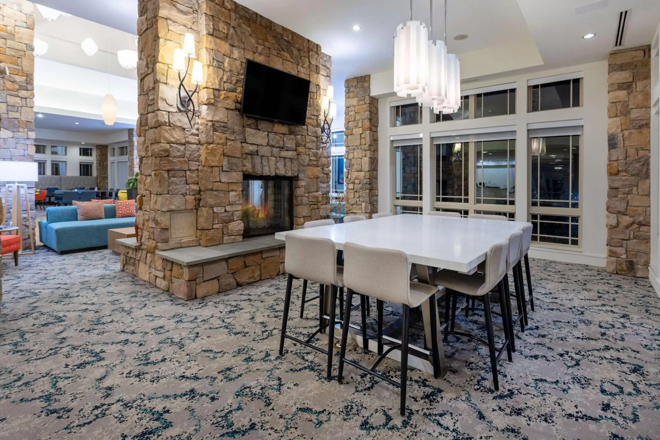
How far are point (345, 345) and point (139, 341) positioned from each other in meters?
1.58

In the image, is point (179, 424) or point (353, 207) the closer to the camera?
point (179, 424)

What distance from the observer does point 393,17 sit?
435 centimetres

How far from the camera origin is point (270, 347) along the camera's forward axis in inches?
99.4

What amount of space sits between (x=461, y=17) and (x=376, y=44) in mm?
1260

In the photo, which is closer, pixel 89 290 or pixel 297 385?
pixel 297 385

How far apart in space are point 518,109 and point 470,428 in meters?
5.14

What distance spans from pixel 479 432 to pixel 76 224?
6.46 meters

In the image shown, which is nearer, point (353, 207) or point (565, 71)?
point (565, 71)

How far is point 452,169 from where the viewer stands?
6297 millimetres

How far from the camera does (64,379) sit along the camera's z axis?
210 cm

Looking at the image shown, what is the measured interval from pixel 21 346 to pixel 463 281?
3.08 metres

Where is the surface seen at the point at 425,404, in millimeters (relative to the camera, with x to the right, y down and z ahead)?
(501, 974, 1875)

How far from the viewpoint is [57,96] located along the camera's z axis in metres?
9.51

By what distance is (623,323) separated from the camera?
2961 millimetres

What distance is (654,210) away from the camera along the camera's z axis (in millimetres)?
4273

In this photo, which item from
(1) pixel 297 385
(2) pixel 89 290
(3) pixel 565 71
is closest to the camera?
(1) pixel 297 385

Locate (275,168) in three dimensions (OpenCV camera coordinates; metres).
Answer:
(-0.72, -0.68, 4.70)

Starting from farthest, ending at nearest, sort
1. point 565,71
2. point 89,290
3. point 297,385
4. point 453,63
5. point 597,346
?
point 565,71 > point 89,290 > point 453,63 > point 597,346 > point 297,385

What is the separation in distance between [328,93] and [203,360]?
414cm

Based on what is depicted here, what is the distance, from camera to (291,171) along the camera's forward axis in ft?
16.2

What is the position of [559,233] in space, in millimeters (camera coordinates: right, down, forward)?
(3465, 205, 5383)

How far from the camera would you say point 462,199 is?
6.23 metres
